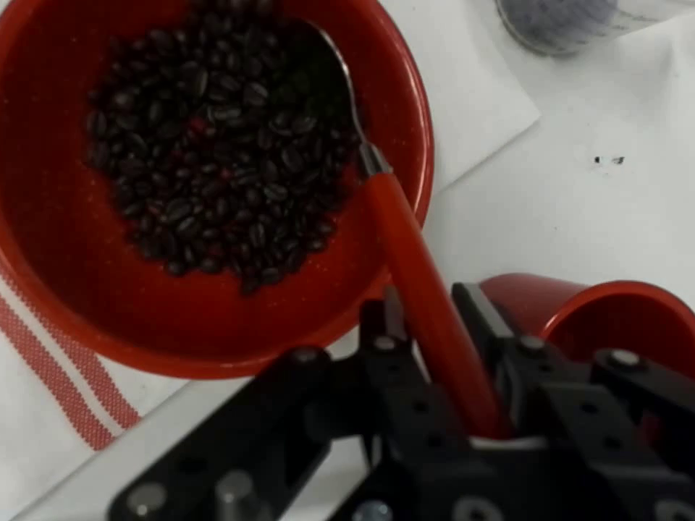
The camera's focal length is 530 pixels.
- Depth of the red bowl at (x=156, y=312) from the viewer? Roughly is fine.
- 21 cm
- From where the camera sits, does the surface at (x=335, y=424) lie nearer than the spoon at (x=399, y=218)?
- yes
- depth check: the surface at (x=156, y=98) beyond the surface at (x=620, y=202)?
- no
